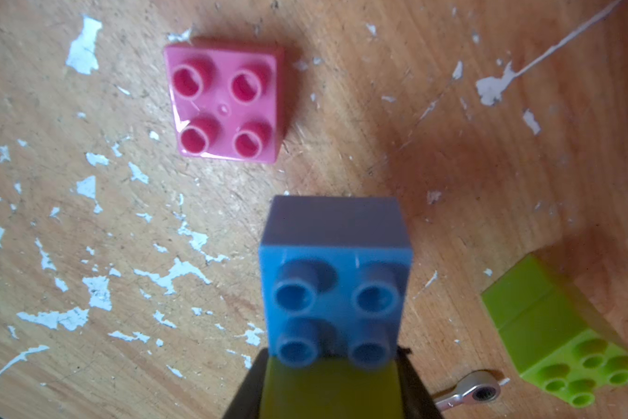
### Measuring how far the pink square brick at (x=223, y=79) is from the lime plastic brick at (x=568, y=355), with the tape's end hooked on the pink square brick at (x=223, y=79), which way does the tape run across the photo: left or right?
Options: right | left
right

### An arrow drawn on the photo from the lime plastic brick at (x=568, y=355) to the pink square brick at (x=223, y=79) points which way horizontally, left or right?
Options: right | left
left

